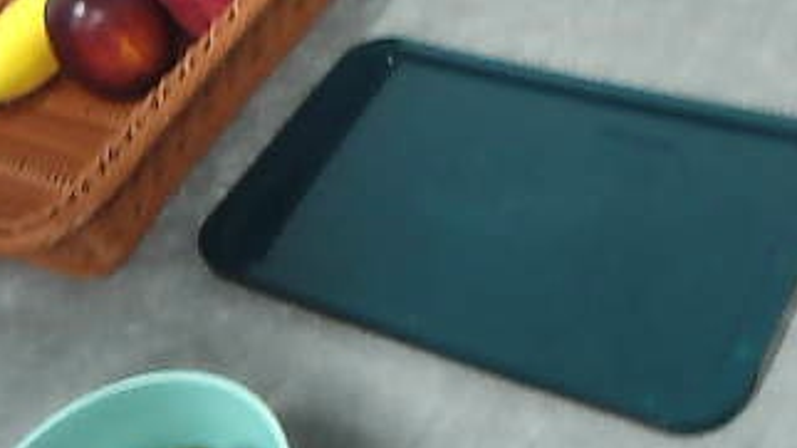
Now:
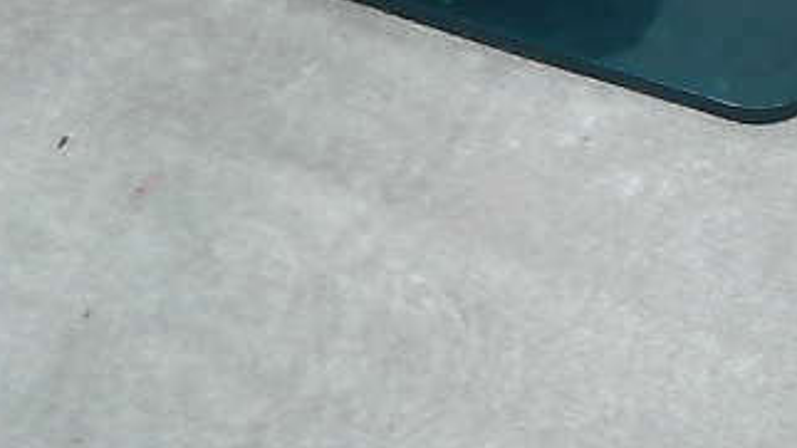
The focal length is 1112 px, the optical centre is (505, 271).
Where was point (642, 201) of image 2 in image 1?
out of view
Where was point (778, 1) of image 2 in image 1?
[703, 324]
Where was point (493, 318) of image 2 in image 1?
out of view
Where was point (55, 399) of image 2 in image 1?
out of view
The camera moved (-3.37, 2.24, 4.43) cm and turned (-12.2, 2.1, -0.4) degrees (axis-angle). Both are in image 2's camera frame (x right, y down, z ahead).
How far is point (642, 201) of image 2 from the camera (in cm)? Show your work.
In image 1: out of view, so can't triangulate
Depth ≈ 36.8 cm
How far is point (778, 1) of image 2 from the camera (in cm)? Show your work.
In image 1: (703, 324)
Lens distortion: small
Without the rotation = (703, 324) rotated by (12.2, -2.1, 0.4) degrees = (664, 87)
Disparity in x = 664 - 778 = -114 px
Pixels from centre = 664 - 505 = 159 px
Depth = (focal length · move right - pixels from centre · move ahead) / disparity = (1112 · (-3.37) - 159 · 4.43) / (-114) = (-3747.44 - 704.37) / (-114) = -4451.81 / (-114) = 39.1 cm
